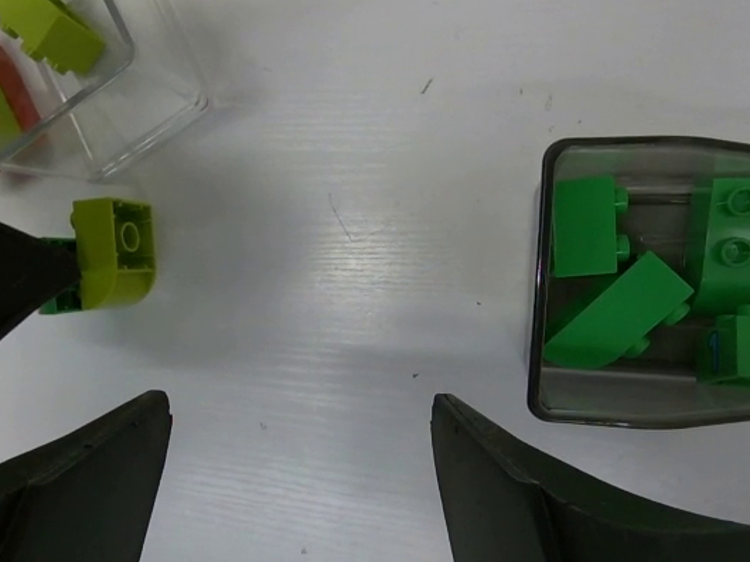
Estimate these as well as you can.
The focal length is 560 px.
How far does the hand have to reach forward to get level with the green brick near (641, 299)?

roughly 4.2 cm

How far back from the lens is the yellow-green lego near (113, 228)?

roughly 23.3 cm

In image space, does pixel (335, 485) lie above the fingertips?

no

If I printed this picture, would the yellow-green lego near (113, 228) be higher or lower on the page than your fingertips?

higher

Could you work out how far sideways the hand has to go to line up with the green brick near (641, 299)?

right: 10.9 cm

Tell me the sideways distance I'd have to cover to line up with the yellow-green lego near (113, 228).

left: 8.1 cm

